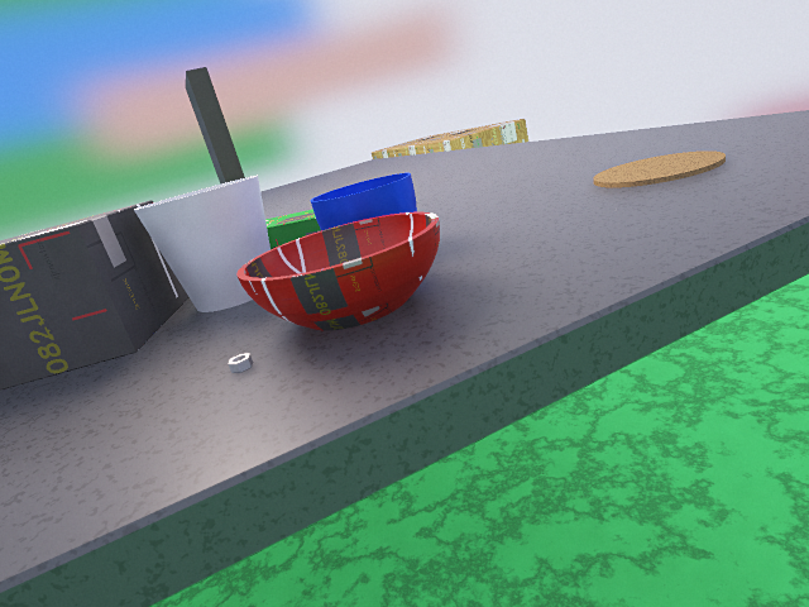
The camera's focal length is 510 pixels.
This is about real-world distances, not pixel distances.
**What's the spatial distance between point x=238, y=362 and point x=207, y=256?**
12.6 centimeters

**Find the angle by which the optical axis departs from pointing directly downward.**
71°

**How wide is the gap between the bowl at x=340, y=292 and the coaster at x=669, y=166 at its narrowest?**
19.1 centimeters

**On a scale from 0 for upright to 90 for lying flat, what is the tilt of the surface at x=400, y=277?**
28°

